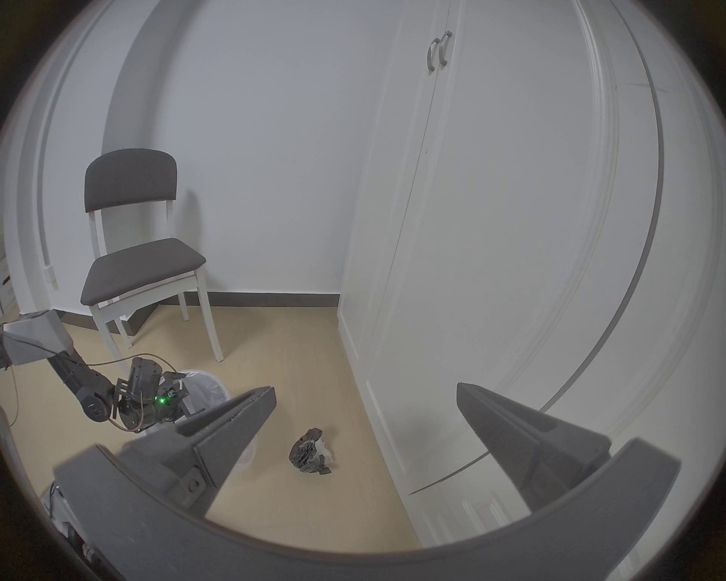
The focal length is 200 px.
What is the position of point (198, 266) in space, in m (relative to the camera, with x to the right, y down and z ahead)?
(-0.492, -0.075, 0.478)

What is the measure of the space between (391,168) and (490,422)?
567 millimetres

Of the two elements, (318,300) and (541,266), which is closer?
(541,266)

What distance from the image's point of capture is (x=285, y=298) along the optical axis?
1.078 meters

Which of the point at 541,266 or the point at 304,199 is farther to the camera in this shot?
the point at 304,199

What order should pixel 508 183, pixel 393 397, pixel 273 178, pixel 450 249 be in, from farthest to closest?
pixel 273 178 → pixel 393 397 → pixel 450 249 → pixel 508 183

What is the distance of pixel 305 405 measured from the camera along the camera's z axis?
0.622 m

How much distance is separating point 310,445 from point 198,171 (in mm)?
1118

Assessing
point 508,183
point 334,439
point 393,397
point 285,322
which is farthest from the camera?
point 285,322

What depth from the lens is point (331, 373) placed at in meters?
0.776

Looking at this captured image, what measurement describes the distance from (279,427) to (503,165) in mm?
821

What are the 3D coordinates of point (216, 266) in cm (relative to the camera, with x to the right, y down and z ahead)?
(-75.5, -12.9, 86.2)

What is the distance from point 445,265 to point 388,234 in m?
0.226

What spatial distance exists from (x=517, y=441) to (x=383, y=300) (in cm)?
46.7

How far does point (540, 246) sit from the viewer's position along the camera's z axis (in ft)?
0.533

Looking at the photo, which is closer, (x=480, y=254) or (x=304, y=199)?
(x=480, y=254)

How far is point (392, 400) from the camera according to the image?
0.451m

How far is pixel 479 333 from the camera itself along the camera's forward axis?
24.0 cm

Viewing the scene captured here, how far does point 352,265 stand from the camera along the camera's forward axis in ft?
2.526

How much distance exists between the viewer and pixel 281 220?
0.872 metres

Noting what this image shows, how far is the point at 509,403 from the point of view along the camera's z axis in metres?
0.060

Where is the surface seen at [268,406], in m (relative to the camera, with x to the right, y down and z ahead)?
(-0.045, 0.054, 0.079)

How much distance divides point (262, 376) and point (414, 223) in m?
0.745
